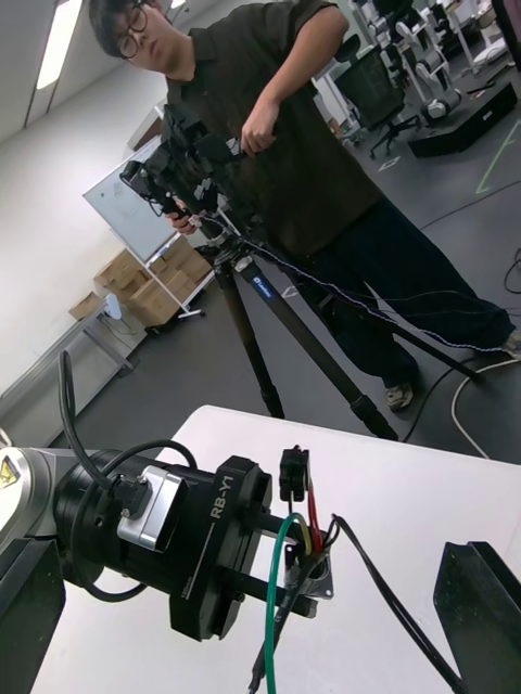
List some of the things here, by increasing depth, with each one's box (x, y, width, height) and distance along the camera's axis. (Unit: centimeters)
- eyeglasses: [117, 0, 31, 60], 97.8 cm
- black tripod: [214, 234, 262, 206], 102.4 cm
- black platform: [408, 81, 110, 76], 330.5 cm
- black office chair: [332, 47, 89, 111], 411.1 cm
- whiteboard: [84, 137, 90, 125], 463.0 cm
- cardboard box: [69, 292, 34, 29], 511.5 cm
- cardboard box: [127, 280, 52, 46], 517.4 cm
- cardboard box: [149, 257, 18, 17], 520.2 cm
- cardboard box: [94, 250, 47, 40], 527.7 cm
- cardboard box: [165, 270, 31, 33], 530.9 cm
- cardboard box: [162, 237, 33, 31], 535.2 cm
- cardboard box: [180, 250, 32, 34], 544.9 cm

